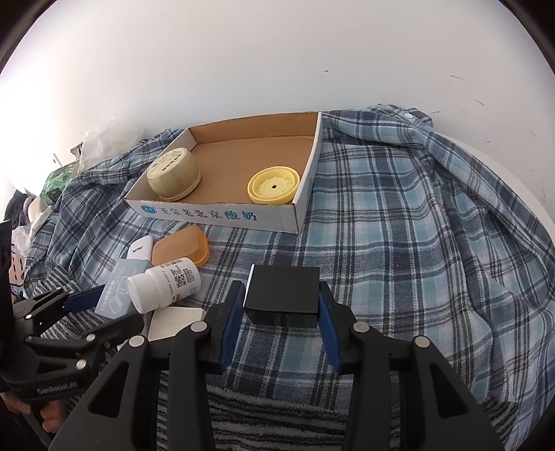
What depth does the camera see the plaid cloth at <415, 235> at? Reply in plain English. Along the camera's viewing axis, the plaid cloth at <415, 235> is 16.5 centimetres out.
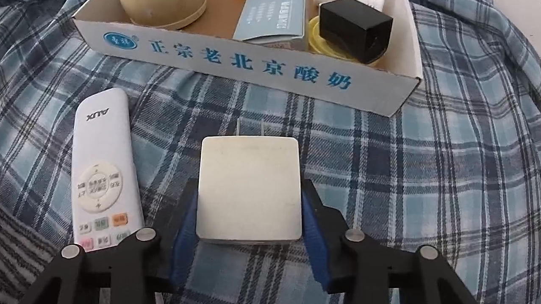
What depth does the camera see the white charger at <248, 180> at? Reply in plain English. Along the camera's viewing axis, the white charger at <248, 180> is 11.1 centimetres out.
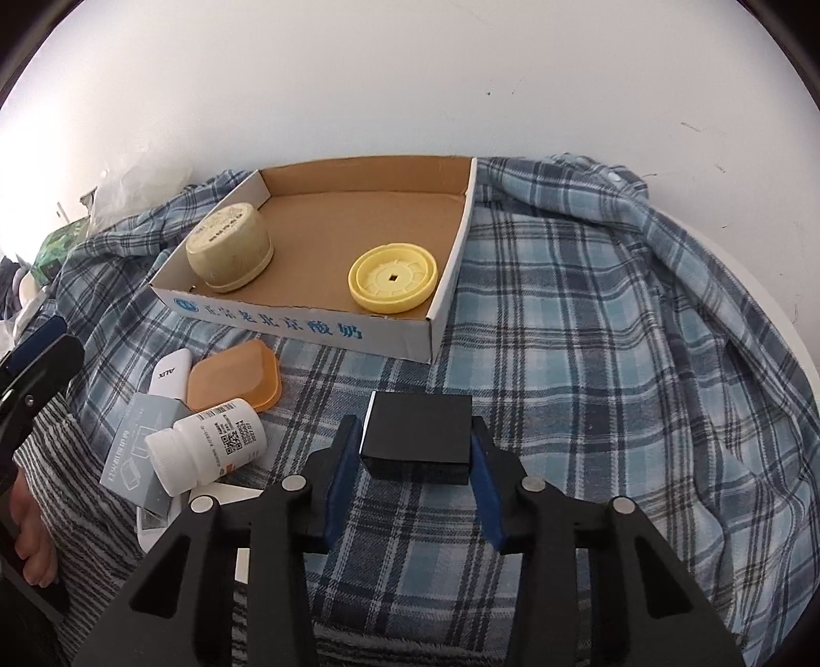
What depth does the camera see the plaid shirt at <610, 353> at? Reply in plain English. Along the camera's viewing axis, the plaid shirt at <610, 353> is 16.0 centimetres out.
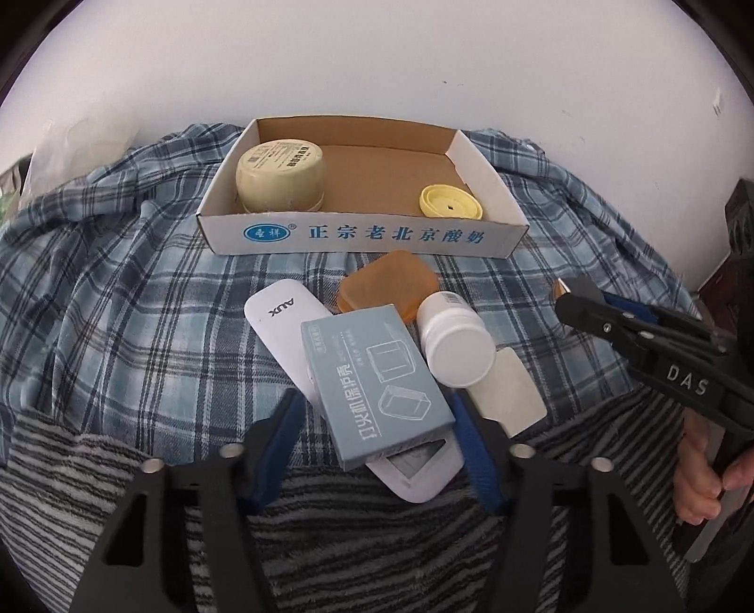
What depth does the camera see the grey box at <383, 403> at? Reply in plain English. Along the camera's viewing axis, the grey box at <383, 403> is 10.5 centimetres out.
